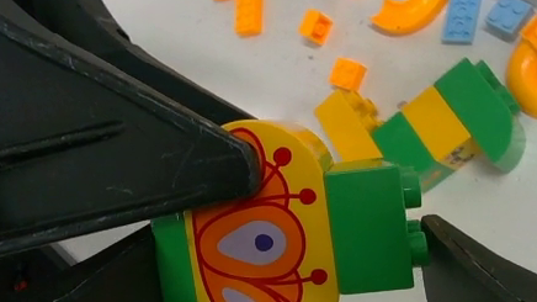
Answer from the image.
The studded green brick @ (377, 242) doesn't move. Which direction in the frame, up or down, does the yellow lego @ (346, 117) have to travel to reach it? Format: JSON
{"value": "down"}

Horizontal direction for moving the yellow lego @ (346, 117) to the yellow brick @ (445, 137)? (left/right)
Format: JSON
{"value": "right"}

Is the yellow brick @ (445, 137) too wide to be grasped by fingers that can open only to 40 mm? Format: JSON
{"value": false}

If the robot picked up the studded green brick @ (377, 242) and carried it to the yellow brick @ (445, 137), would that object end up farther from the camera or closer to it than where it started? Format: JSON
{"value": "farther"}

